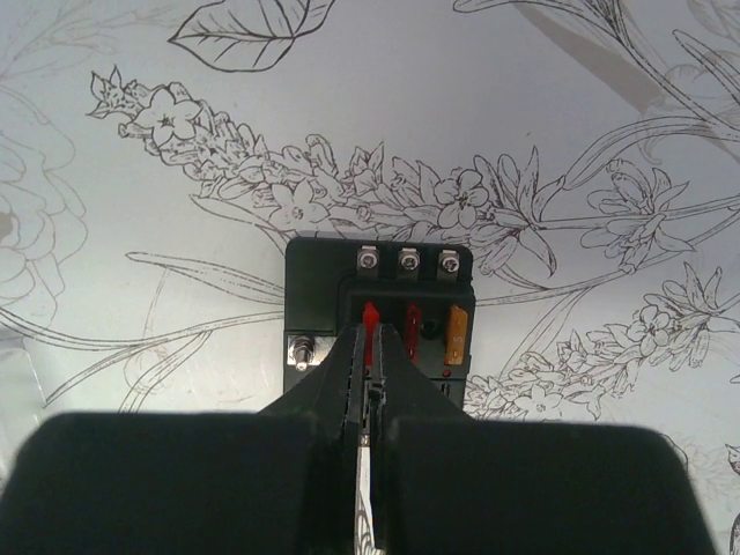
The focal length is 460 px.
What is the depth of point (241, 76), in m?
0.155
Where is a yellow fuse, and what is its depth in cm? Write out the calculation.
Position in the image: (458, 317)
Endpoints: (453, 364), (459, 308)
Span in pixels = sqrt((459 - 453)^2 + (364 - 308)^2) = 56 px
True span ≈ 2.1 cm
Distance from the camera = focal length * true span / span in pixels = 460 * 2.1 / 56 = 17.2 cm
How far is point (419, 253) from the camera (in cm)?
16.9
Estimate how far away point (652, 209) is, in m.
0.179
